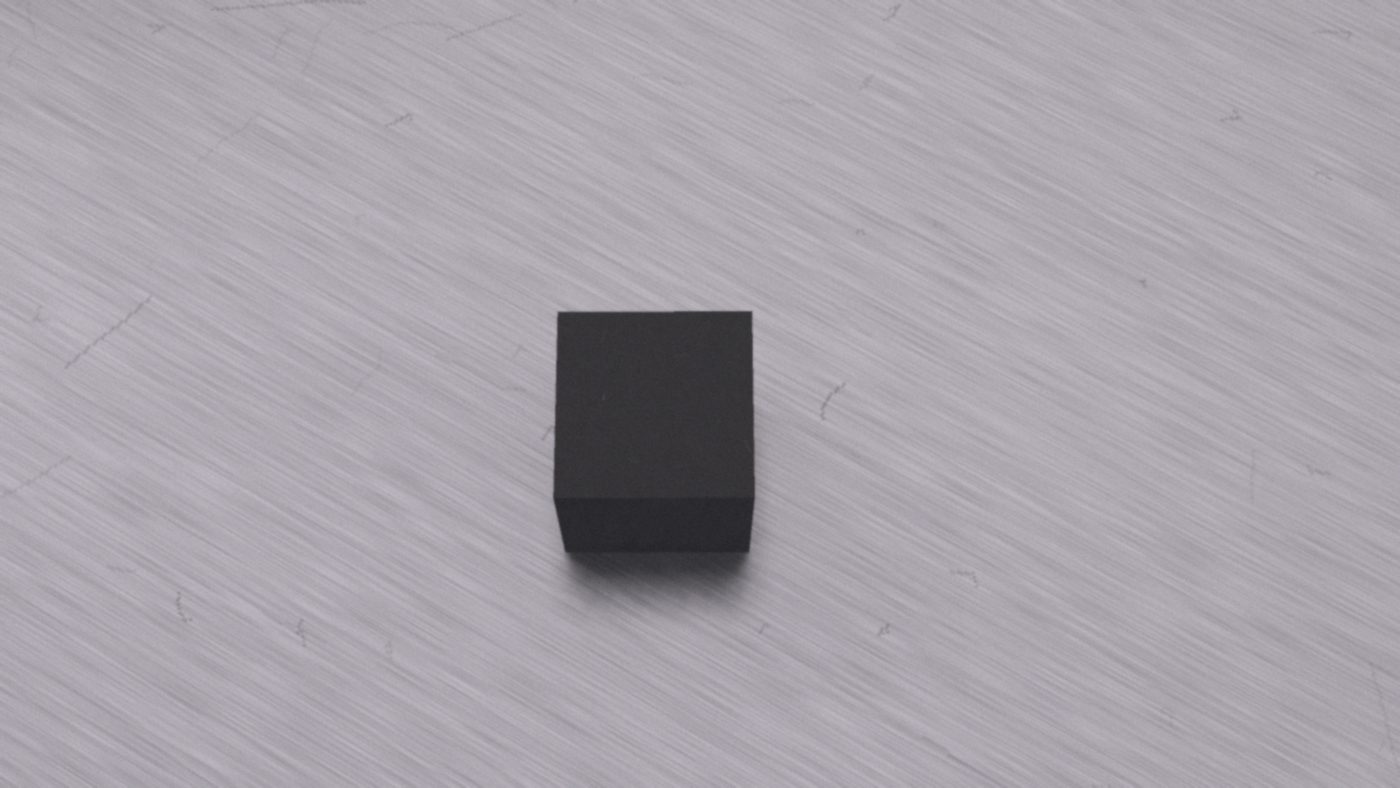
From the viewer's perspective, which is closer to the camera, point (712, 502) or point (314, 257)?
point (712, 502)

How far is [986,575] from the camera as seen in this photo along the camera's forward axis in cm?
37.4

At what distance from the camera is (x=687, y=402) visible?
34.9 centimetres

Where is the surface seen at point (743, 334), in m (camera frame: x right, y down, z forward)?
(0.008, -0.011, 0.353)

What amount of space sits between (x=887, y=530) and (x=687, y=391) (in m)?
0.054

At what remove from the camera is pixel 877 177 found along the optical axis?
0.403 meters

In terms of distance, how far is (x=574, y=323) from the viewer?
0.354 m

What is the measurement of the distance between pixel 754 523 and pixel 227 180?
0.129m

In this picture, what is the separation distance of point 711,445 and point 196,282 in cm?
11.7

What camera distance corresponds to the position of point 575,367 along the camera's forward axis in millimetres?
351

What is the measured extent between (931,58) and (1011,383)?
73 millimetres

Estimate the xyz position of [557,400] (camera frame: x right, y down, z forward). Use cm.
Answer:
(-2.5, 0.1, 34.9)

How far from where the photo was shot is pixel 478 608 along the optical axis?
37.2 centimetres

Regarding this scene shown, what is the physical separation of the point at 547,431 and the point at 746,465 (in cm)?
5.5

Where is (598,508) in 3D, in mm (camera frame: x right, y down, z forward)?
(-18, 20, 348)

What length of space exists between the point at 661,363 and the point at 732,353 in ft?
0.042

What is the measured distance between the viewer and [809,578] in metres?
0.374

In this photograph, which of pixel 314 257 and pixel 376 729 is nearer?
pixel 376 729

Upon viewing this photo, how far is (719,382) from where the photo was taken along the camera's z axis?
1.148ft

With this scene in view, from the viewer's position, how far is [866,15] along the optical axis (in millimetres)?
416

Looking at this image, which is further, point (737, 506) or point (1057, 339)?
point (1057, 339)
